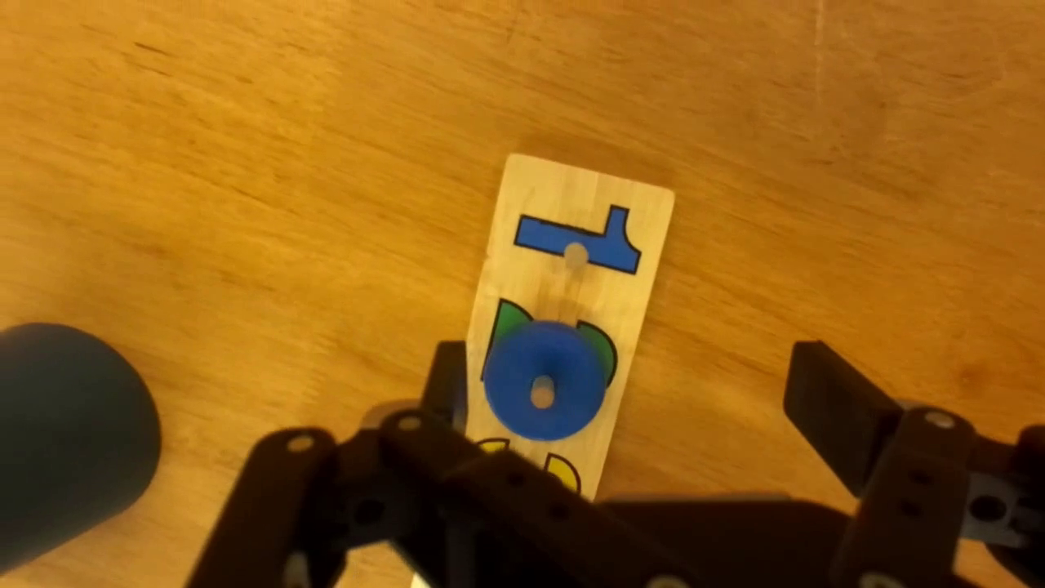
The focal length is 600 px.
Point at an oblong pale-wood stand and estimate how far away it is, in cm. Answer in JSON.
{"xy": [531, 281], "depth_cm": 19.9}
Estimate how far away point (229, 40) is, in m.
0.196
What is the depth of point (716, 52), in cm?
18.8
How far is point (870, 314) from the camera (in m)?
0.198
